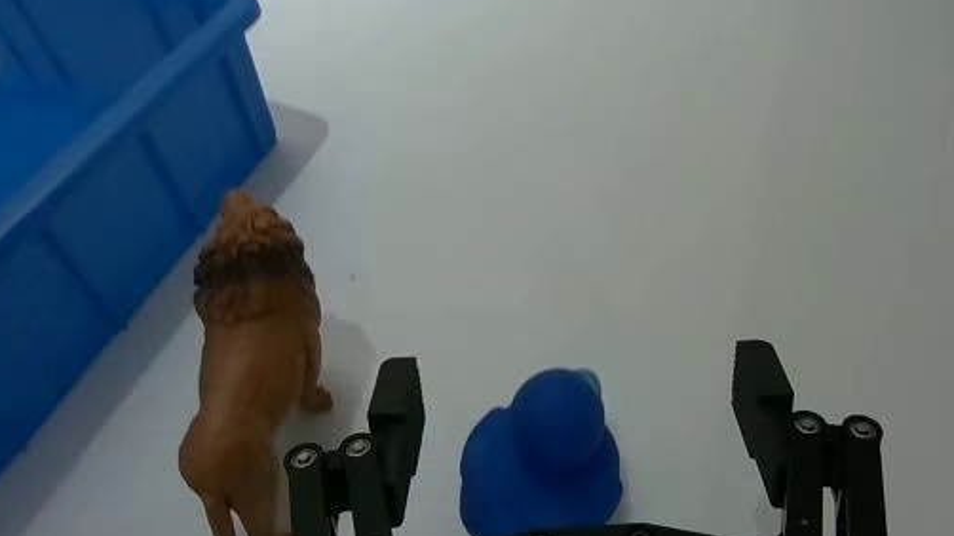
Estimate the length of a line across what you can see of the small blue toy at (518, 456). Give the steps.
Actual size ≈ 4.3 cm
Edge pixels: (462, 465), (614, 441)
Apparent size = √((614 − 462)² + (465 − 441)²) = 154 px
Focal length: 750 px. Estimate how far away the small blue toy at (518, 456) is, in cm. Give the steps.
Depth = focal length × actual size / apparent size = 750 × 4.3 / 154 = 20.9 cm
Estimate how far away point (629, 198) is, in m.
0.316
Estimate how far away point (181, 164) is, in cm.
27.8
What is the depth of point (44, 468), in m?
0.233
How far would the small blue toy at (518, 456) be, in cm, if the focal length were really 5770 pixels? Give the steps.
Depth = focal length × actual size / apparent size = 5770 × 4.3 / 154 = 161.1 cm
